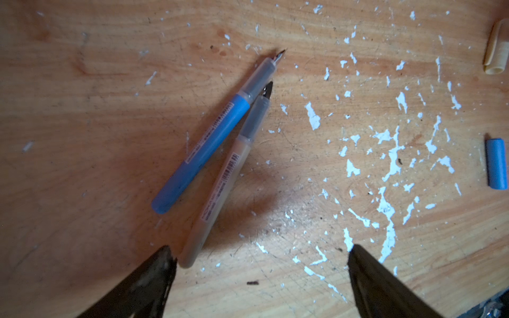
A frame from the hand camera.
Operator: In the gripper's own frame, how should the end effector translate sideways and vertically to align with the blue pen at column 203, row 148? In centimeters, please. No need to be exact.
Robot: left: 3 cm, then up: 4 cm
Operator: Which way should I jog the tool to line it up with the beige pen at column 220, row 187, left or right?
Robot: left
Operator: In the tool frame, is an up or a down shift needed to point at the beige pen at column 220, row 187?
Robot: up
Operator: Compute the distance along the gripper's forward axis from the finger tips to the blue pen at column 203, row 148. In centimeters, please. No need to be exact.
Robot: about 3 cm
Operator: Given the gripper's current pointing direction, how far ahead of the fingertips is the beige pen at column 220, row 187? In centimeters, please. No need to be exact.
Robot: about 3 cm
